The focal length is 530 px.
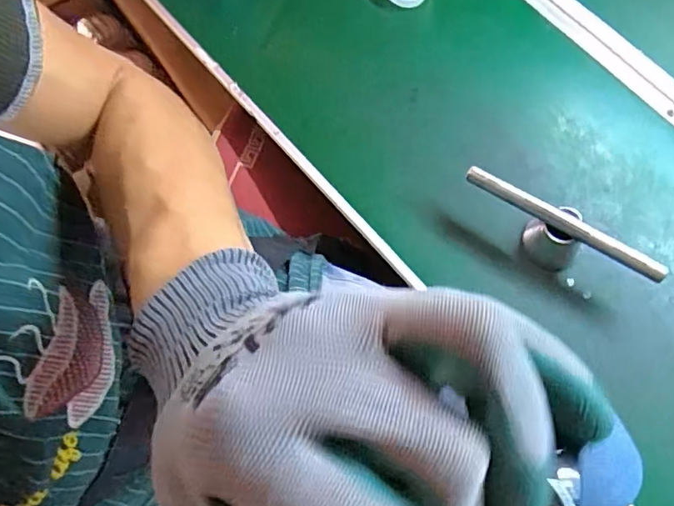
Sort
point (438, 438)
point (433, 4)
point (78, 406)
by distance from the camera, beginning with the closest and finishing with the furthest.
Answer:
1. point (438, 438)
2. point (78, 406)
3. point (433, 4)

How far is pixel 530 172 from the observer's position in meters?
0.54

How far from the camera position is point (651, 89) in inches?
21.54

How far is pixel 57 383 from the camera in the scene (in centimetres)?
31.0

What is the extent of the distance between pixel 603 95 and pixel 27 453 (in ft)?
1.94

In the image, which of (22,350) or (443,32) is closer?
(22,350)

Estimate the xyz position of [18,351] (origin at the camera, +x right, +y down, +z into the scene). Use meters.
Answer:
(-0.146, 0.046, 0.279)

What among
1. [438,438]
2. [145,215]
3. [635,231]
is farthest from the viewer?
[635,231]

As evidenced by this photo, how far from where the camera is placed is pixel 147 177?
27.7 cm

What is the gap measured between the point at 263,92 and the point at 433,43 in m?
0.31

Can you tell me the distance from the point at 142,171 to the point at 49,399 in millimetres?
132

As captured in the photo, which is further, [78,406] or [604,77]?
[604,77]

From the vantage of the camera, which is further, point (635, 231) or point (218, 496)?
point (635, 231)

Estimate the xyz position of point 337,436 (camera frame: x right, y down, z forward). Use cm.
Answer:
(0.1, 4.1, 12.3)

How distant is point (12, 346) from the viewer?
0.28m

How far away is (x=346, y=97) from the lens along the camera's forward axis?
0.72 meters

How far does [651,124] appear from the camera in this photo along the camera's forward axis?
1.786ft

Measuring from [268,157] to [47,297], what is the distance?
0.39 meters

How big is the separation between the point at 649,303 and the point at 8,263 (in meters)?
0.51

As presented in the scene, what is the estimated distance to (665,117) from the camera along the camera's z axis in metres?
0.54

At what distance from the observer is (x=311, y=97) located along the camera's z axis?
0.77 metres

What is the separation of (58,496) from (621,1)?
925 millimetres

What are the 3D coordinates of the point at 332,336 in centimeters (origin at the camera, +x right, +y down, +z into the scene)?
(0.0, 2.1, 13.7)
